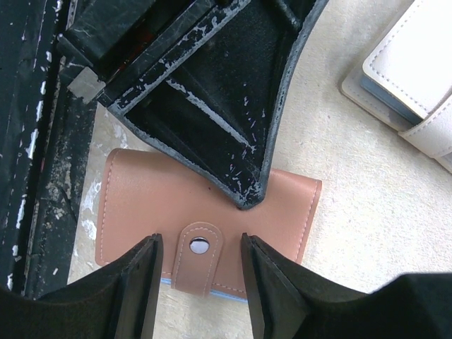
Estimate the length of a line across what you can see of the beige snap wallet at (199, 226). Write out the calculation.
Actual span ≈ 10.3 cm
Edge pixels: (99, 212), (306, 241)
Span in pixels = √((306 - 99)² + (241 - 212)²) = 209 px
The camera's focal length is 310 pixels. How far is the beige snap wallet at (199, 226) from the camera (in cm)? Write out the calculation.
Distance from the camera = focal length · actual span / span in pixels = 310 · 10.3 / 209 = 15.3 cm
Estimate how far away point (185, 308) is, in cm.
18.9
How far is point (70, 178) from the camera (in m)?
0.214
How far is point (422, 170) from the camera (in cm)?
17.6
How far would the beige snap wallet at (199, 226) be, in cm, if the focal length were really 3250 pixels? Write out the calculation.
Distance from the camera = focal length · actual span / span in pixels = 3250 · 10.3 / 209 = 160.2 cm
